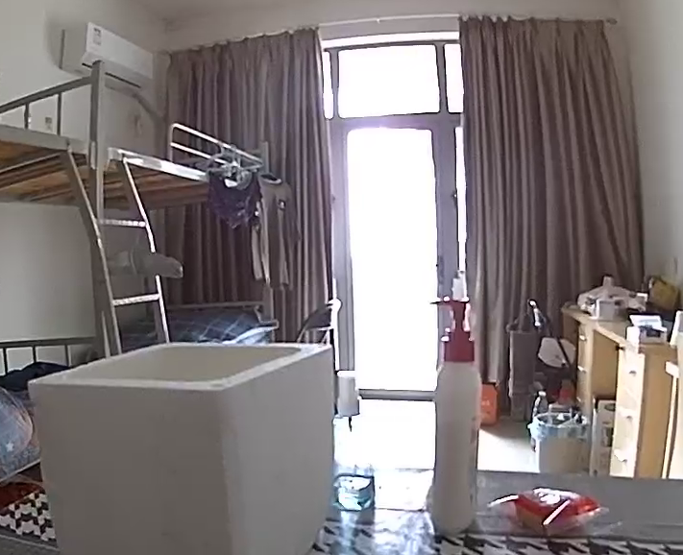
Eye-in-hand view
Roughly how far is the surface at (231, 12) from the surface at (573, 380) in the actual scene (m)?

3.57 metres

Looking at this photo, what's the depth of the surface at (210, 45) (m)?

4.24 metres

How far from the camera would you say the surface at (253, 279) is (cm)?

411 centimetres

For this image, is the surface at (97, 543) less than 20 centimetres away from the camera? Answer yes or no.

no

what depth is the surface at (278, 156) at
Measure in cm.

410 centimetres

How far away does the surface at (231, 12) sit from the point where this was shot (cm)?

423 centimetres

